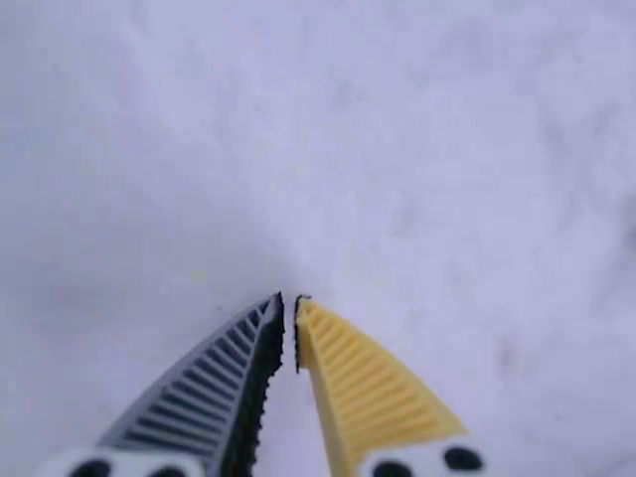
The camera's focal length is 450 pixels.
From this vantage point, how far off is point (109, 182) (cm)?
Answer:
12.1 cm
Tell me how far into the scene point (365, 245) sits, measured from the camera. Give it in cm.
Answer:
12.2 cm
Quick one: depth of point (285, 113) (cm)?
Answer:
11.2 cm
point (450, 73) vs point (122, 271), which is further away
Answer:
Point (122, 271)
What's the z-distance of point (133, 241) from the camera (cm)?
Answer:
12.5 cm
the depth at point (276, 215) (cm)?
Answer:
12.1 cm
